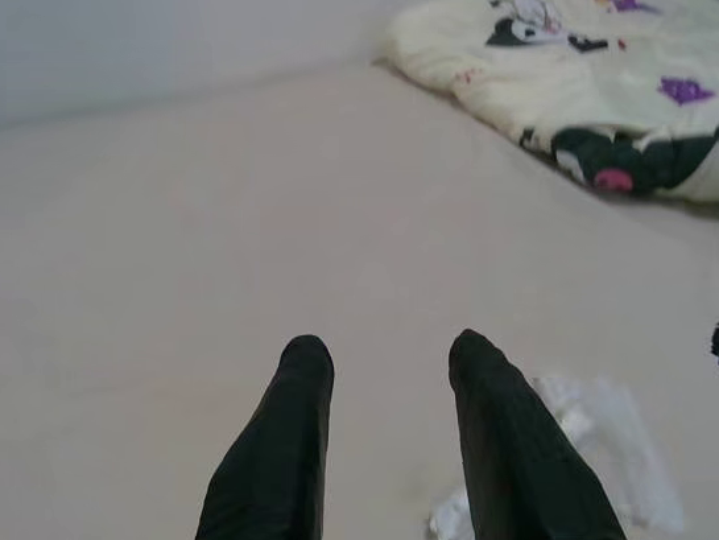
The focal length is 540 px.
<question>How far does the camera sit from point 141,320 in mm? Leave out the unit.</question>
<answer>483</answer>
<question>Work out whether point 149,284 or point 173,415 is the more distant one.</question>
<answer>point 149,284</answer>
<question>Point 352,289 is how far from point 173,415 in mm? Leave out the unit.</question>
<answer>191</answer>
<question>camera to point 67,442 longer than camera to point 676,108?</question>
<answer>Nope.</answer>
